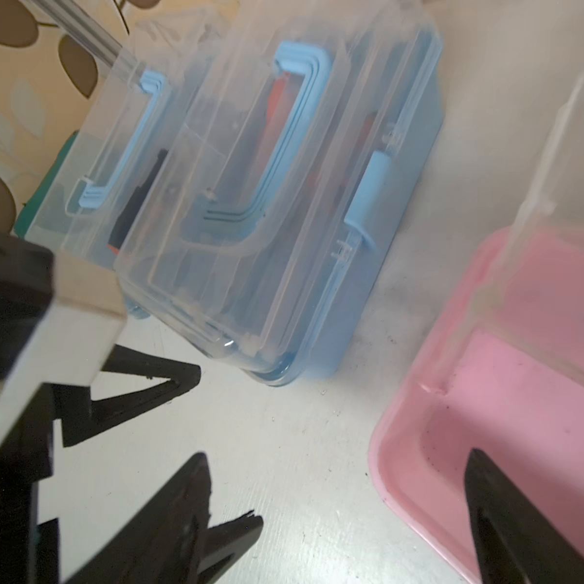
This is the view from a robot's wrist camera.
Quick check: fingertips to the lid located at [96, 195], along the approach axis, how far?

22.1 cm

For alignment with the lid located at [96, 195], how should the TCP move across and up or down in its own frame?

20.0 cm to the left; 2.9 cm up

